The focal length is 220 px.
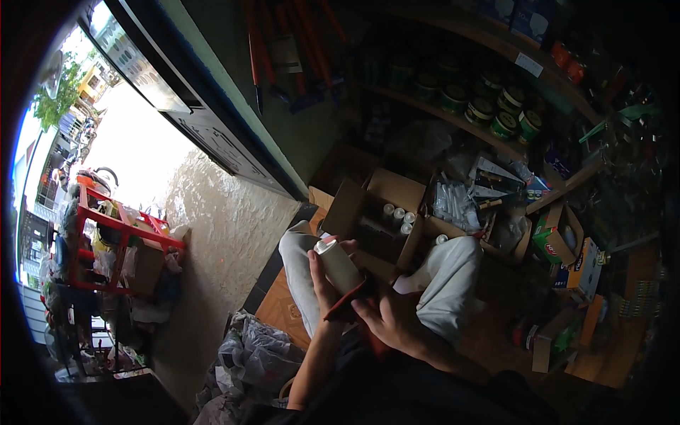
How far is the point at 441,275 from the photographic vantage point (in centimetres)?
63.3

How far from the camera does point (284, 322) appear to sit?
1.036 metres

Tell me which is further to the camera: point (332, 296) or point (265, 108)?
point (265, 108)

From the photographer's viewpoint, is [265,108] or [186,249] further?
[186,249]

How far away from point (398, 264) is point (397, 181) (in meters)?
0.353

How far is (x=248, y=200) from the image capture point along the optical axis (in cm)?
131.9

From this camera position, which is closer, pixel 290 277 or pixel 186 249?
pixel 290 277

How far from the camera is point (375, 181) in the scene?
3.068 ft

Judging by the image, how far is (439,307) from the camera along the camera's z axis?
1.761 feet

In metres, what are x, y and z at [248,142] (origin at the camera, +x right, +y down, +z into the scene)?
(-0.350, -0.271, 0.709)

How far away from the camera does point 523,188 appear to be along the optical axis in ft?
2.507

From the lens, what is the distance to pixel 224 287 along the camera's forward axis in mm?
1163

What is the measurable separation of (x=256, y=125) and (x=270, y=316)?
3.169 feet

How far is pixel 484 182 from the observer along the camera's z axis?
822 millimetres

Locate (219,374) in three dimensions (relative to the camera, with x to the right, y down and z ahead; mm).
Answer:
(-625, 794, 739)

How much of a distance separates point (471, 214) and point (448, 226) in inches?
4.85

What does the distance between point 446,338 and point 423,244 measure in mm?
562

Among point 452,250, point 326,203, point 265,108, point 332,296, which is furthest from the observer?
point 326,203

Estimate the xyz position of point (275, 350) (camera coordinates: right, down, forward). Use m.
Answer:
(-0.323, 0.630, 0.847)

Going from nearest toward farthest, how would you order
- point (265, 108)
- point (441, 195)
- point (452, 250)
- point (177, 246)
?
point (265, 108)
point (452, 250)
point (441, 195)
point (177, 246)

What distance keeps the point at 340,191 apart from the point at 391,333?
652 mm

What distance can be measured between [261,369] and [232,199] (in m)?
1.059

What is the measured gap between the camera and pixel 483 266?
92.9 cm
